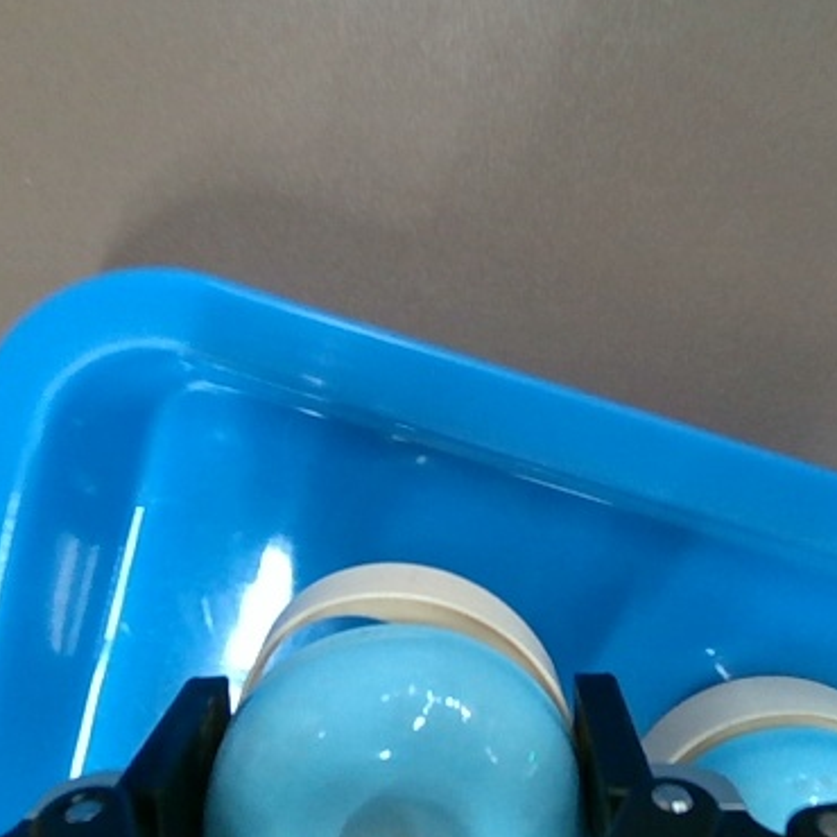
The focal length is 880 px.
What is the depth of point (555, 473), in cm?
15.5
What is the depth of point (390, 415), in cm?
15.1
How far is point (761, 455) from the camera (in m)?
0.150
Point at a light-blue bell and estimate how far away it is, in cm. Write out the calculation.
Position in the image: (387, 749)
Endpoints: (220, 747), (573, 747)
Apparent size = 573 - 220 = 353 px
True size ≈ 5.0 cm
Distance from the camera = focal length × true size / apparent size = 880 × 5.0 / 353 = 12.5 cm
